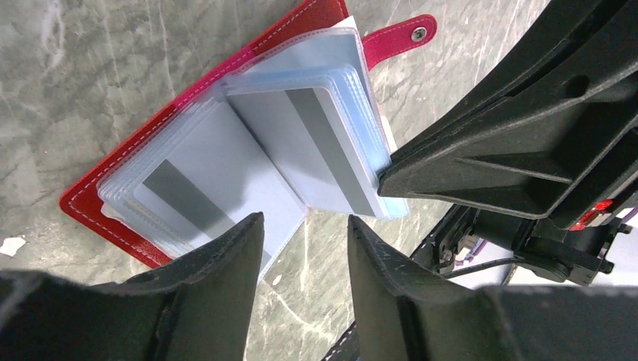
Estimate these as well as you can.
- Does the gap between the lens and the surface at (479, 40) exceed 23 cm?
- yes
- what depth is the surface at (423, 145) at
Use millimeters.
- about 140 mm
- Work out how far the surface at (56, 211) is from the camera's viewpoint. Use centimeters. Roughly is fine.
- about 12 cm
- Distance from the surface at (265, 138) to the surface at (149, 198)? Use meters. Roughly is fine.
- about 0.06 m
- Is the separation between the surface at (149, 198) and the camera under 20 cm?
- yes
